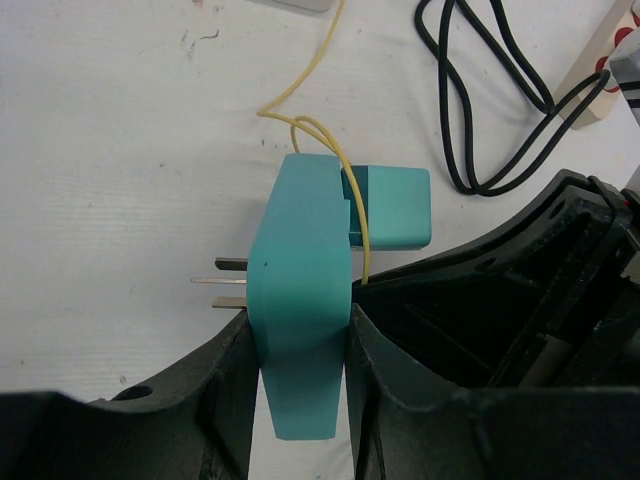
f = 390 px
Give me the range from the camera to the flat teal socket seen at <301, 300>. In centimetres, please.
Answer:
11.6 centimetres
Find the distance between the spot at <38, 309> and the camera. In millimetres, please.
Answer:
256 millimetres
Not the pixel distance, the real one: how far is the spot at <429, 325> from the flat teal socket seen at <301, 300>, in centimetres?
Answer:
8.4 centimetres
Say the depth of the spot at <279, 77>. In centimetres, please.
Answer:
31.4 centimetres
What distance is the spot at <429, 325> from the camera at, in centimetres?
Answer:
17.7 centimetres
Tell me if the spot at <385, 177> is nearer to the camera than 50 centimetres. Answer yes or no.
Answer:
yes
